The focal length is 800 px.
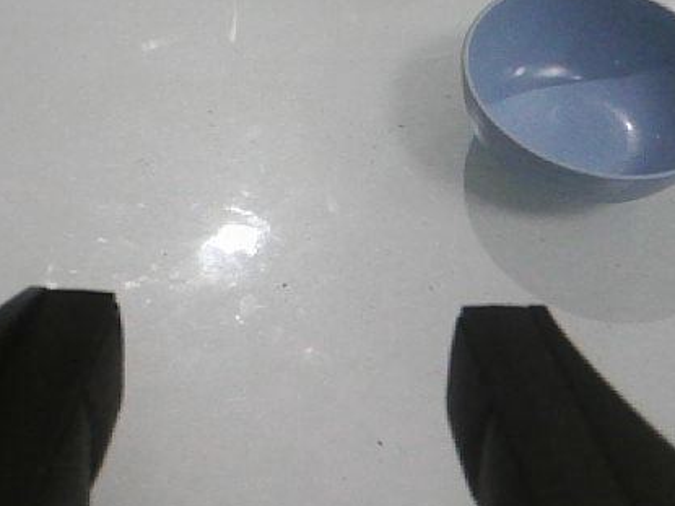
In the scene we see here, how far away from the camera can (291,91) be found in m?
0.46

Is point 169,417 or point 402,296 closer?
point 169,417

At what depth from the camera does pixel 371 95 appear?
0.46 metres

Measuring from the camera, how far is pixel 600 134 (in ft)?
1.48

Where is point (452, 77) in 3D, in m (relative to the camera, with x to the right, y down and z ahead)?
(0.069, -0.105, 0.472)

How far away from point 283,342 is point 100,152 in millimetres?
151

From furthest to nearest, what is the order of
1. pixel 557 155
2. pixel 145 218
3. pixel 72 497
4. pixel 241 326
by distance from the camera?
pixel 557 155 → pixel 145 218 → pixel 241 326 → pixel 72 497

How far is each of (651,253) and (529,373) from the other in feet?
1.14

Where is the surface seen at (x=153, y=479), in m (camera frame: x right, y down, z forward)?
(-0.078, 0.095, 0.348)

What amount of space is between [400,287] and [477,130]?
89 millimetres

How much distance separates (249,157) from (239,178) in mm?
15

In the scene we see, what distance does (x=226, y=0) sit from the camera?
49.6cm

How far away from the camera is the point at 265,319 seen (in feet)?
1.27

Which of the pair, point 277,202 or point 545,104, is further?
point 545,104

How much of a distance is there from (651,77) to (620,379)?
0.567ft

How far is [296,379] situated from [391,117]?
16.5cm

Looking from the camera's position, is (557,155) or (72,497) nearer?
(72,497)

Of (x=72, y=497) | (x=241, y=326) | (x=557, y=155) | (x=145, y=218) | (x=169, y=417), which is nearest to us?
(x=72, y=497)

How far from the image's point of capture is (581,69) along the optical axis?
1.514 ft

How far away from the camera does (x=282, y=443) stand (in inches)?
14.11

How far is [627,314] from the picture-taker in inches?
15.71

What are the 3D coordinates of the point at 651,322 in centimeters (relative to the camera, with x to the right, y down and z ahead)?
(15.0, 3.2, 39.8)

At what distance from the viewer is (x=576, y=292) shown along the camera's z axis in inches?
15.89
